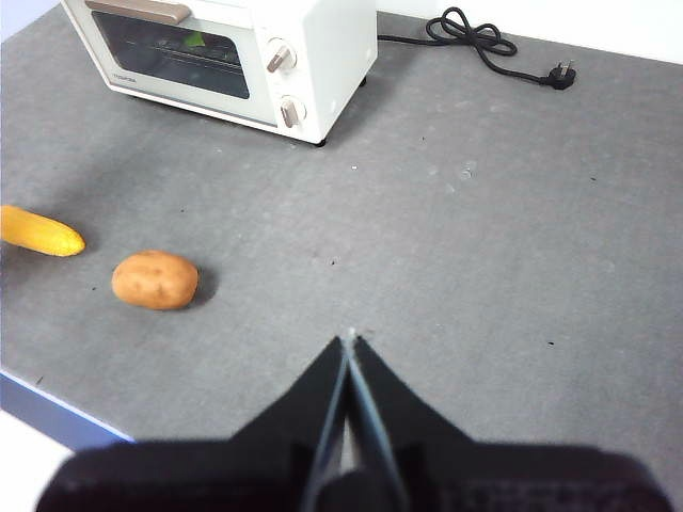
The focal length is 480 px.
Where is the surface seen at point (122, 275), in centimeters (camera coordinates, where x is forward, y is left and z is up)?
(51.2, 24.2, -2.3)

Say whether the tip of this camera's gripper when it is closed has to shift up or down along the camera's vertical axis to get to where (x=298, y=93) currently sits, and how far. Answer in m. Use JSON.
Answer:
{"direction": "up", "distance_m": 0.222}

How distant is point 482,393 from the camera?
0.470 m

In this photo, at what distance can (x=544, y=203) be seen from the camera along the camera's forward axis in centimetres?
60.0

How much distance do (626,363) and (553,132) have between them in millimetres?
337

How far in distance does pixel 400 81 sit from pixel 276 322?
0.445m

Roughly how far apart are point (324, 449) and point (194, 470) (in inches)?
1.47

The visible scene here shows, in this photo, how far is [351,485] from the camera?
0.320ft

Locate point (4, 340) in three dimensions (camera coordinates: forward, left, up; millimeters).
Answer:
(529, 379, -95)

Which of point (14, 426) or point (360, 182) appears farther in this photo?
point (360, 182)

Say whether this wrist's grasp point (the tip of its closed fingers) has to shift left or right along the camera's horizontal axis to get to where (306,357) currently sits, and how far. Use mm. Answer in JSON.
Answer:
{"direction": "left", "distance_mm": 45}

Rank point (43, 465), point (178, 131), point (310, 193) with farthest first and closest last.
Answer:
point (178, 131) > point (310, 193) > point (43, 465)

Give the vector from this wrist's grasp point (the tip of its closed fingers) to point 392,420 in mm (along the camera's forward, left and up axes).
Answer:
(-48, -8, -4)

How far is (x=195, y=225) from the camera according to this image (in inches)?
24.05

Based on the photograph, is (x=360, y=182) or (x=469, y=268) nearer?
(x=469, y=268)

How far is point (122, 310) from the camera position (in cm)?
54.4

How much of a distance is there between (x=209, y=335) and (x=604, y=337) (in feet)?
1.354

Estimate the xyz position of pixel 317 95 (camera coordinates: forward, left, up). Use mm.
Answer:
(592, 40, 196)

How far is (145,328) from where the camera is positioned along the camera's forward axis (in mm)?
530

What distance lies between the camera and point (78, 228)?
61.7 cm

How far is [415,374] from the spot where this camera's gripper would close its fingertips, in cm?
36.8

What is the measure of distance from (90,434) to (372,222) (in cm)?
37.7

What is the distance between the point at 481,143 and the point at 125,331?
0.509 metres

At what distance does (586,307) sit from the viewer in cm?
51.5

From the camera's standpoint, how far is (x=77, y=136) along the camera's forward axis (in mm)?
720

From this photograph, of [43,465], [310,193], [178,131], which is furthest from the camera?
[178,131]

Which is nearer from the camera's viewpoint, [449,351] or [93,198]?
[449,351]
